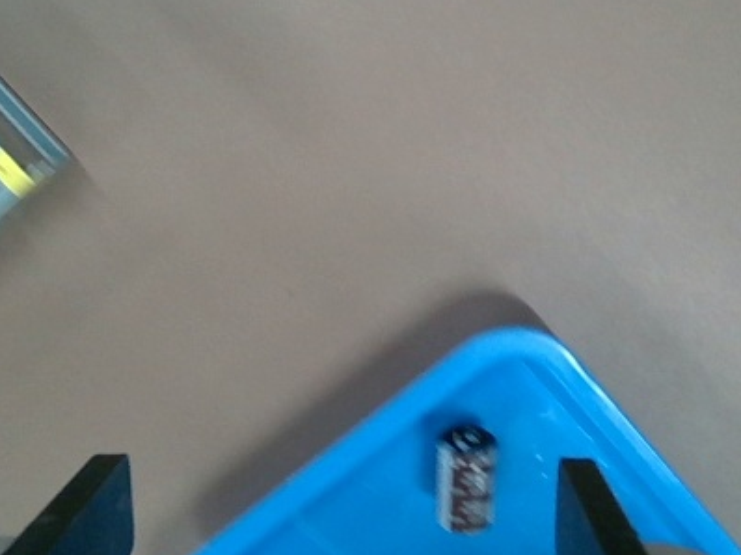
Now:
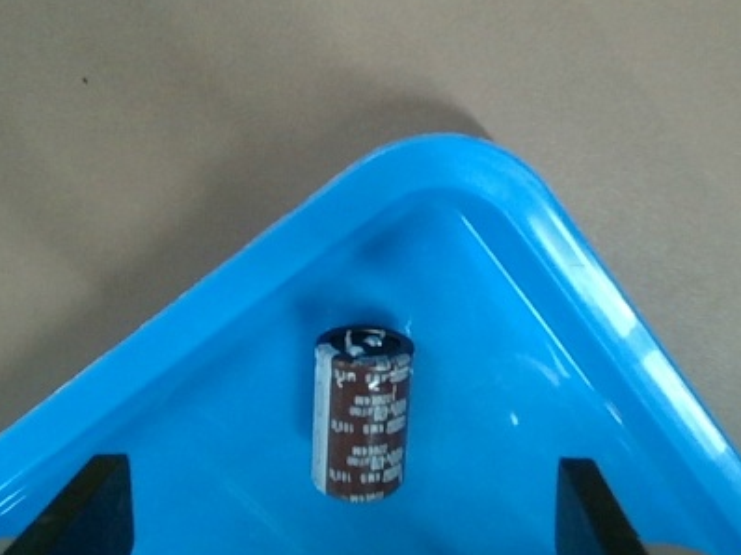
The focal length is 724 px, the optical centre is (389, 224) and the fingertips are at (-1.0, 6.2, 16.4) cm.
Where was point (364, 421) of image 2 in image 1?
[470, 487]
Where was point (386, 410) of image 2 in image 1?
[484, 482]
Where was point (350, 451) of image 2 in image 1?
[463, 505]
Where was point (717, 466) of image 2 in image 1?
[673, 492]
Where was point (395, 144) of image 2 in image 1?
[484, 333]
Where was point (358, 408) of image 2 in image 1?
[467, 480]
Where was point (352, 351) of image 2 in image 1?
[461, 446]
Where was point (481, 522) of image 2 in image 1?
[541, 543]
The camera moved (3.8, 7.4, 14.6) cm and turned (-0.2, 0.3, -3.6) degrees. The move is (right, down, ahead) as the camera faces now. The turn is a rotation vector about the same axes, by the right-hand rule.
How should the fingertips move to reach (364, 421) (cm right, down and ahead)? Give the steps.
Same point in image 1: (470, 487)
Lens distortion: small
Corrected for the turn = (470, 487) rotated by (0.2, -0.3, 3.6) degrees = (450, 488)
Parallax in x = 450 - 364 = 86 px
Pixels from centre = 450 - 389 = 61 px
Depth = (focal length · move right - pixels from centre · move ahead) / parallax = (724 · 3.8 - 61 · 14.6) / 86 = (2751.2 - 890.6) / 86 = 1860.6 / 86 = 21.6 cm
Right of the camera = (x - centre x) · depth / focal length = (364 - 389) · 21.6 / 724 = -0.7 cm
Down from the camera = (y - centre y) · depth / focal length = (421 - 224) · 21.6 / 724 = 5.9 cm
Offset = (right, down, depth) - fingertips = (-0.7, 5.9, 21.6) - (-1.0, 6.2, 16.4) = (0.3, -0.3, 5.2) cm
Would the fingertips close on that exact spot? no
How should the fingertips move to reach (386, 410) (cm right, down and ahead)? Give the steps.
Same point in image 1: (484, 482)
Lens distortion: small
Corrected for the turn = (484, 482) rotated by (0.2, -0.3, 3.6) degrees = (464, 484)
Parallax in x = 464 - 386 = 78 px
Pixels from centre = 464 - 389 = 75 px
Depth = (focal length · move right - pixels from centre · move ahead) / parallax = (724 · 3.8 - 75 · 14.6) / 78 = (2751.2 - 1095) / 78 = 1656.2 / 78 = 21.2 cm
Right of the camera = (x - centre x) · depth / focal length = (386 - 389) · 21.2 / 724 = -0.1 cm
Down from the camera = (y - centre y) · depth / focal length = (410 - 224) · 21.2 / 724 = 5.4 cm
Offset = (right, down, depth) - fingertips = (-0.1, 5.4, 21.2) - (-1.0, 6.2, 16.4) = (0.9, -0.8, 4.8) cm
Would the fingertips close on that exact spot? no
